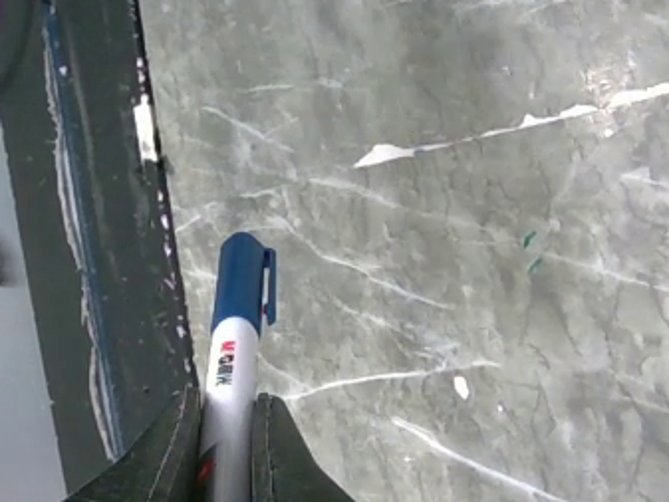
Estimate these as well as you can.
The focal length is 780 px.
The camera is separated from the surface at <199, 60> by 339 mm.
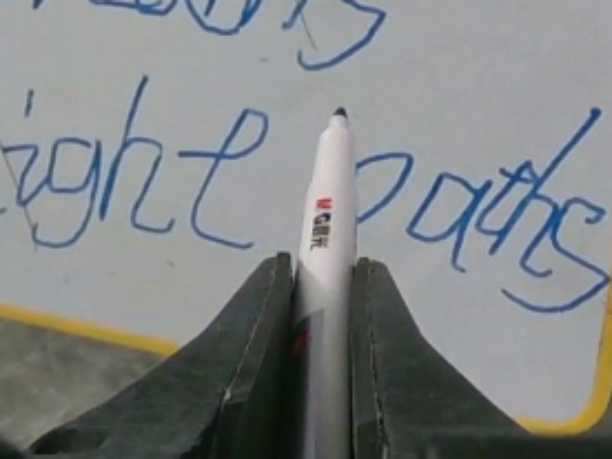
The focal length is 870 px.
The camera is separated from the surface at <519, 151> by 284 mm.
